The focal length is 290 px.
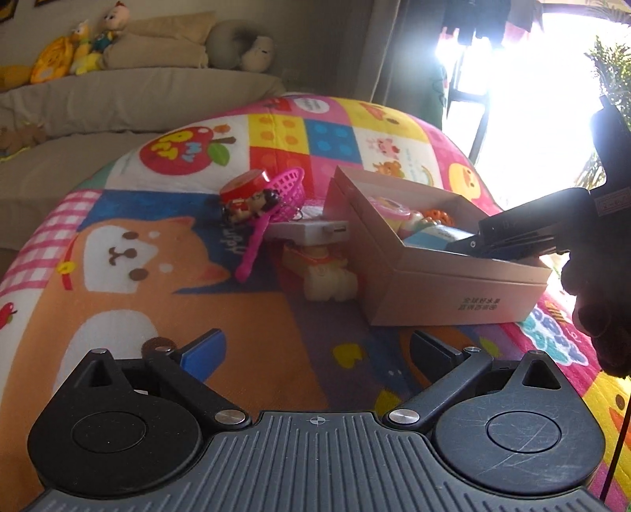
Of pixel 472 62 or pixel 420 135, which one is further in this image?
pixel 472 62

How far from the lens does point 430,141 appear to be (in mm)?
606

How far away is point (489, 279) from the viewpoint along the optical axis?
21.2 centimetres

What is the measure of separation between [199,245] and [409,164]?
1.465 feet

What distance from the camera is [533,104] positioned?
1734 mm

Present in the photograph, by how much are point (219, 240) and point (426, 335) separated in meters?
0.214

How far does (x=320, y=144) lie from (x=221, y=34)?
0.951 meters

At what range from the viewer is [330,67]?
3.638ft

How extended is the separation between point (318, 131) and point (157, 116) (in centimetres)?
82.6

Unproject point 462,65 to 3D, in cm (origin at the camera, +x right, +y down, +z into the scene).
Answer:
(144.3, -192.3, 218.0)

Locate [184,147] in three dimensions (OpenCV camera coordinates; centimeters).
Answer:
(-19.0, -16.2, 37.3)

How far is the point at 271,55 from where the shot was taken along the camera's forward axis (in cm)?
104.1

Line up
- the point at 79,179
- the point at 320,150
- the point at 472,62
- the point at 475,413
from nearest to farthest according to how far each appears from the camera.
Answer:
the point at 475,413, the point at 320,150, the point at 79,179, the point at 472,62

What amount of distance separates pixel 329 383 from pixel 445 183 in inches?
21.48

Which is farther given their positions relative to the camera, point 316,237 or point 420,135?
point 420,135

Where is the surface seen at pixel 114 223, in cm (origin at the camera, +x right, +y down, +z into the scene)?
(-20.9, -3.8, 25.2)

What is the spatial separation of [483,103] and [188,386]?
315.4cm

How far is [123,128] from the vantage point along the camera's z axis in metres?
0.900

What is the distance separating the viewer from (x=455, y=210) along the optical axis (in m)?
0.384

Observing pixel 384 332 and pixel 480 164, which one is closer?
pixel 384 332

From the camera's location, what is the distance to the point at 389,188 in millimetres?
365

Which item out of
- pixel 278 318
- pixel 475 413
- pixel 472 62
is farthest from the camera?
pixel 472 62

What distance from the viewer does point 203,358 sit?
0.110 metres
